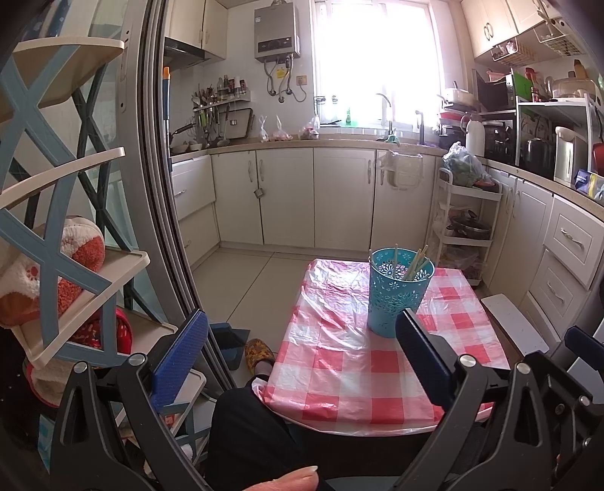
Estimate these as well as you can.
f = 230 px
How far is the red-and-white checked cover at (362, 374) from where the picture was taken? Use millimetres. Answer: 364 millimetres
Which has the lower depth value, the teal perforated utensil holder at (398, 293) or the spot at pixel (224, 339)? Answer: the teal perforated utensil holder at (398, 293)
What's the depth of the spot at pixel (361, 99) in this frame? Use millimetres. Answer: 1563 millimetres
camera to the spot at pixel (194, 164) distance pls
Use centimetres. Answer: 127.2 centimetres
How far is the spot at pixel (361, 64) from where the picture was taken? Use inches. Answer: 56.1 inches
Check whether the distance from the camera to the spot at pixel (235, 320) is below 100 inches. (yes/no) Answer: yes
